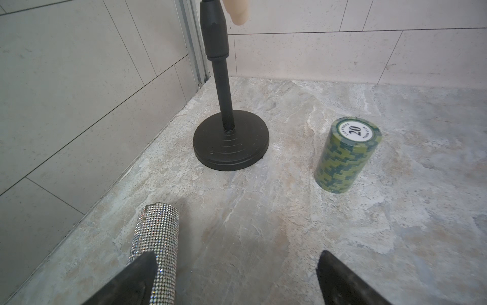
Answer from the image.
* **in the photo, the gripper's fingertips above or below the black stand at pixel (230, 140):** below
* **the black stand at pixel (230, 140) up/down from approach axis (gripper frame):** 0.1 in up
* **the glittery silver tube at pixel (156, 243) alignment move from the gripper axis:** 2.6 in to the left, 1.3 in down
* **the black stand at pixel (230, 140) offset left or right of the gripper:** 0.4 in to the left
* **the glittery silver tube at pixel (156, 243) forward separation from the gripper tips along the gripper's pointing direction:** 1.4 in
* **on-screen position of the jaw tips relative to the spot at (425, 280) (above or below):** above
